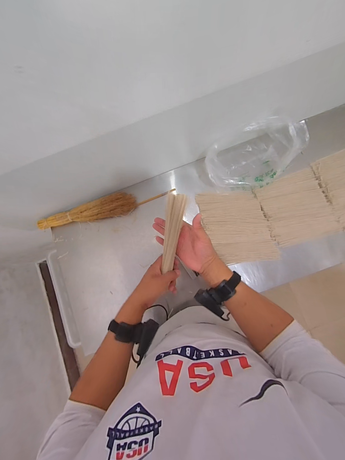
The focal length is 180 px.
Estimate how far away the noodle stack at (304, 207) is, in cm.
71.6
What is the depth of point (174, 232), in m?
0.422
